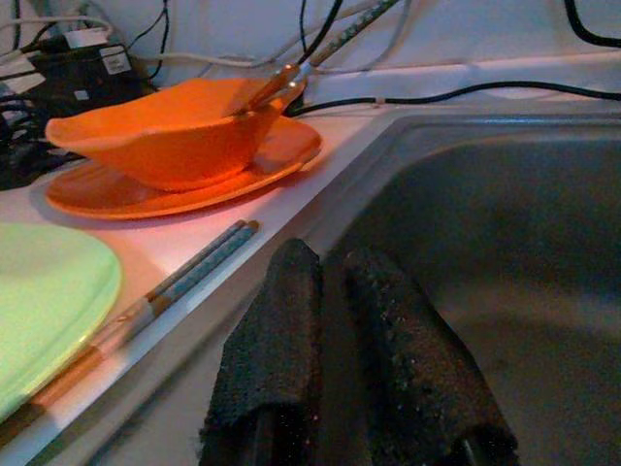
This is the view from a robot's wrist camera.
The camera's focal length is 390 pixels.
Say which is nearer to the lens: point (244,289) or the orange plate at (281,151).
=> point (244,289)
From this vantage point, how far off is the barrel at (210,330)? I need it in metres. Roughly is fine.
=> Can't see any barrel.
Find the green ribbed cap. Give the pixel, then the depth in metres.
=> Not in view.
